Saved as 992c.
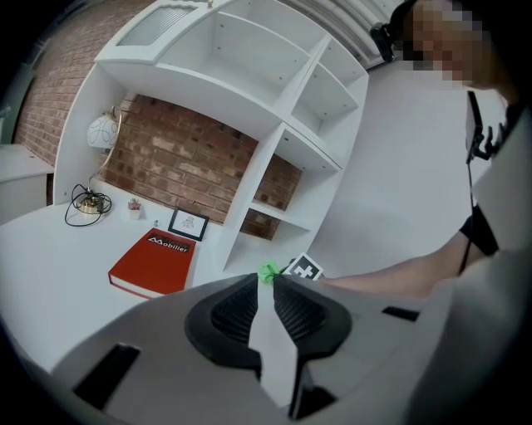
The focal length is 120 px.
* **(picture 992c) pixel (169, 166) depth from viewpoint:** 48 cm.
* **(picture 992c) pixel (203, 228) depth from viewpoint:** 51 cm.
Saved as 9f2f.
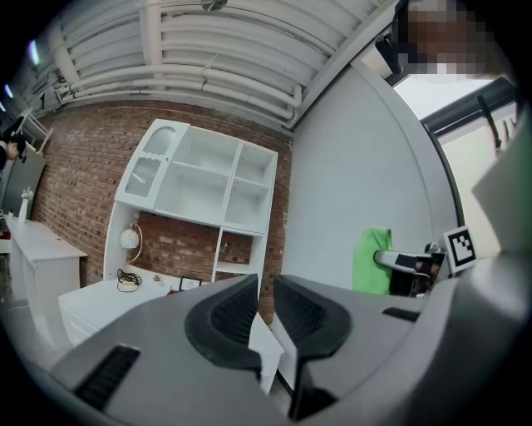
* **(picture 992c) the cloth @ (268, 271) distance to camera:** 40 cm.
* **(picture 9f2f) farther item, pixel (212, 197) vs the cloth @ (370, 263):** Pixel (212, 197).
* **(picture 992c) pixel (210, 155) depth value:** 53 cm.
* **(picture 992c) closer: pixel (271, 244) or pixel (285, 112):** Pixel (285, 112).
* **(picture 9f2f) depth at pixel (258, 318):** 62 cm.
